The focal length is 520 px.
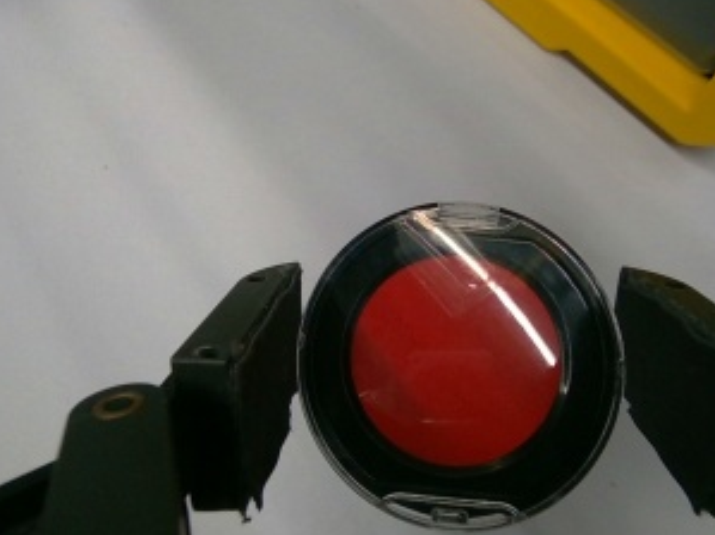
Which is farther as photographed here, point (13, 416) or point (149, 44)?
point (149, 44)

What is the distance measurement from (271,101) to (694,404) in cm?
18.8

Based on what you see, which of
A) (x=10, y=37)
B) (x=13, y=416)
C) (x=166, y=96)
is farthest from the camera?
(x=10, y=37)

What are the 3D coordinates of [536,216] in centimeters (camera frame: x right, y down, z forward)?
(6.6, -1.9, 18.4)

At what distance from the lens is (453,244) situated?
0.281 feet

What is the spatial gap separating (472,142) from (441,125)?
14 mm

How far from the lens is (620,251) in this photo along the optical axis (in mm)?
176

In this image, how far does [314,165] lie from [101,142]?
0.287 ft

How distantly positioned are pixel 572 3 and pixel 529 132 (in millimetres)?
50

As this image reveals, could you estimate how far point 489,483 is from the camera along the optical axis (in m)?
0.076

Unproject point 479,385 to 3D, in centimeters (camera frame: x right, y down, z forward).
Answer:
(1.9, 1.8, 8.0)

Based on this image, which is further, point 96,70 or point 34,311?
point 96,70

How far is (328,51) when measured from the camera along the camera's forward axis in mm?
220

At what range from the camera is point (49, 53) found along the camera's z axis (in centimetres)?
23.6

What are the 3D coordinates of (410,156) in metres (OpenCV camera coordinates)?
(0.021, -0.043, 0.198)

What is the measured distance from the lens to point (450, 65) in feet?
0.693

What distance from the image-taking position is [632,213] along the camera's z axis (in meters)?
0.180

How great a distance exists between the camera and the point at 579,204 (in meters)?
0.184

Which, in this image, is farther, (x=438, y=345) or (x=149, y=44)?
(x=149, y=44)

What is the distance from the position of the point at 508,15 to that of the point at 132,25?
0.164 metres

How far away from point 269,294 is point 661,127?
180 millimetres

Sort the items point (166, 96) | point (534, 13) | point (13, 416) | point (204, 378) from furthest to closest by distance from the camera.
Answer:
1. point (166, 96)
2. point (534, 13)
3. point (13, 416)
4. point (204, 378)

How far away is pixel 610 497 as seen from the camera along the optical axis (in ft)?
0.488
